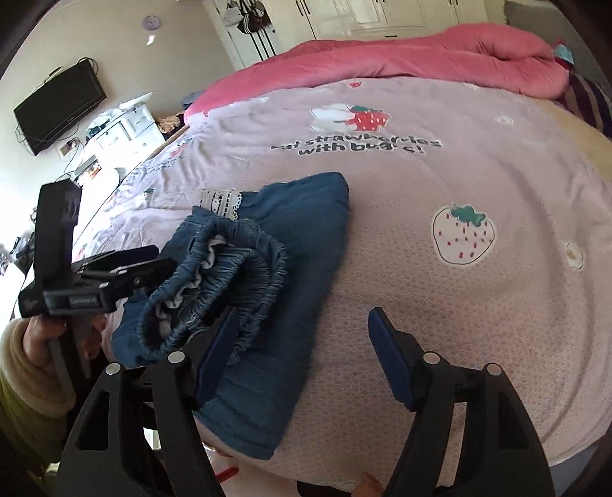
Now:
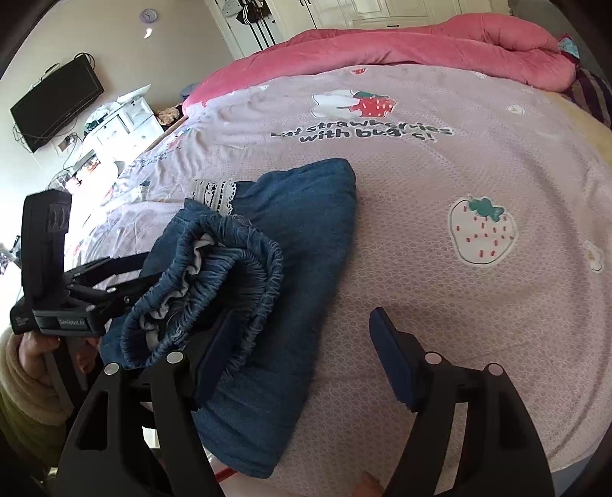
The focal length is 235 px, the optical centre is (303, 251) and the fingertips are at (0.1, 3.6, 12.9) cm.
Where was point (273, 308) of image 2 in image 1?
[276, 299]
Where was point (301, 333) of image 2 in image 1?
[299, 323]
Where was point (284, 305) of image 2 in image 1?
[285, 299]
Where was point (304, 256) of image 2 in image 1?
[303, 258]
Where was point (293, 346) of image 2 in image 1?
[292, 335]
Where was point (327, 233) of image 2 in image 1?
[324, 237]
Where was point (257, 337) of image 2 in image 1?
[262, 322]
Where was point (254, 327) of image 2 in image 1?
[259, 314]
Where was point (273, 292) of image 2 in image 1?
[278, 284]
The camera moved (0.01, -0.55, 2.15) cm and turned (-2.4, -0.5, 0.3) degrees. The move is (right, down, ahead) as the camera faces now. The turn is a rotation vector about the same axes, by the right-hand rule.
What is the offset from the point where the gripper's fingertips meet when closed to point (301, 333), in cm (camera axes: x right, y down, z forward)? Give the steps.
In image 1: (299, 323)
Lens distortion: small
With the camera's turn undone = (299, 323) rotated by (2.4, 0.5, -0.3) degrees = (301, 312)
Parallax in y = 312 − 333 = -21 px
Pixels from centre = 312 − 251 = 61 px
Depth = (focal length × move down − pixels from centre × move ahead) ÷ parallax = (235 × (-0.55) − 61 × 2.15) ÷ (-21) = (-129.25 − 131.15) ÷ (-21) = -260.4 ÷ (-21) = 12.4 cm
Right of the camera ≈ -0.1 cm
Down from the camera ≈ 4.5 cm
From the fingertips = (right, down, depth) − fingertips = (-0.1, 4.5, 12.4) − (0.1, 3.6, 12.9) = (-0.2, 0.9, -0.5) cm
Would the fingertips close on that exact spot? yes
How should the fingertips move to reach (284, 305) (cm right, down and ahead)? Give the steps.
In image 1: (285, 299)
Lens distortion: small
With the camera's turn undone = (285, 299) rotated by (2.4, 0.5, -0.3) degrees = (287, 289)
Parallax in y = 289 − 305 = -16 px
Pixels from centre = 289 − 251 = 38 px
Depth = (focal length × move down − pixels from centre × move ahead) ÷ parallax = (235 × (-0.55) − 38 × 2.15) ÷ (-16) = (-129.25 − 81.7) ÷ (-16) = -210.95 ÷ (-16) = 13.2 cm
Right of the camera = (x − centre x) × depth ÷ focal length = (284 − 303) × 13.2 ÷ 235 = -1.1 cm
Down from the camera = (y − centre y) × depth ÷ focal length = (305 − 251) × 13.2 ÷ 235 = 3.0 cm
From the fingertips = (right, down, depth) − fingertips = (-1.1, 3.0, 13.2) − (0.1, 3.6, 12.9) = (-1.2, -0.6, 0.3) cm
Would the fingertips close on that exact spot? yes
